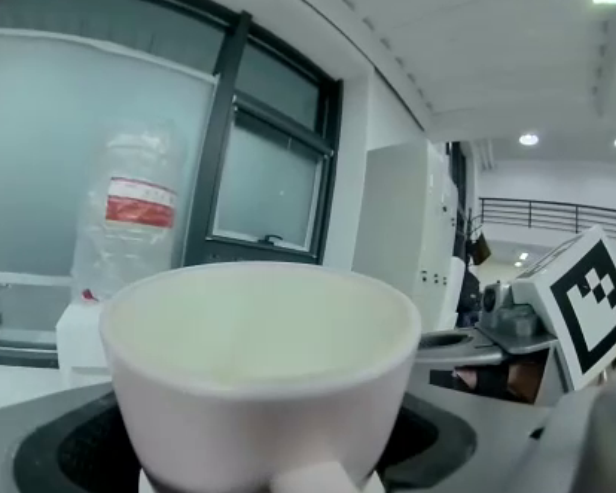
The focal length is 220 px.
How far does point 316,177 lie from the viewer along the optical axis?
1.661m

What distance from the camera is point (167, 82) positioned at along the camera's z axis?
2.896 feet

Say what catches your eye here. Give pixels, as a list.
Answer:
- cup [255, 368]

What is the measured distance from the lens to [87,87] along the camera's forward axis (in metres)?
0.607

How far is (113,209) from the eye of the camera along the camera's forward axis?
365 millimetres

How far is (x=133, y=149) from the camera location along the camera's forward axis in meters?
0.383

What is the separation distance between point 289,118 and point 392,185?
74.6 cm

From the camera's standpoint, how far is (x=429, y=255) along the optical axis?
4.284ft

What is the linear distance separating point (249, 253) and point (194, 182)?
1.609 feet

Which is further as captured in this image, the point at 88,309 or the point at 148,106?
the point at 148,106

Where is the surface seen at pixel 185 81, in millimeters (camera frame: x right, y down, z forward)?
(-595, -905, 948)

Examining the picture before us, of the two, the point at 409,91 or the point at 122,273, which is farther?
the point at 409,91

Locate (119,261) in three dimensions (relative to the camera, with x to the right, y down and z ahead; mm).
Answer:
(-411, 25, 386)

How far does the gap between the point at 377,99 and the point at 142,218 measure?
1.872 m

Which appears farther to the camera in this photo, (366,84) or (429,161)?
(366,84)

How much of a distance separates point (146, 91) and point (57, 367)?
1.410 m

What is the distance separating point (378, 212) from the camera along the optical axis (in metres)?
1.405

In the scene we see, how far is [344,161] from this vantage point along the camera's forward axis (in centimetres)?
163.2
